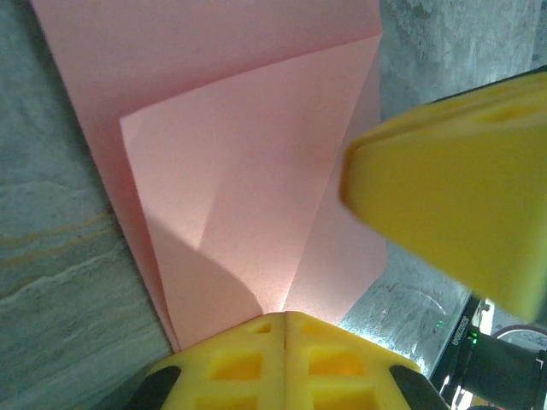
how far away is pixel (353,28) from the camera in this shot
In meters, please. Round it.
That's 0.10 meters.
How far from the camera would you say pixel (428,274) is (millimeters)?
Estimated at 219 millimeters.
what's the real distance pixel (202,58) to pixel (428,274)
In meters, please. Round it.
Roughly 0.21 meters.
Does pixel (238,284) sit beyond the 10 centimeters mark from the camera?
no
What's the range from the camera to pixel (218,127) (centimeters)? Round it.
About 7 centimeters from the camera.
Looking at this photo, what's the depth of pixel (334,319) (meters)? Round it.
About 0.13 meters from the camera.
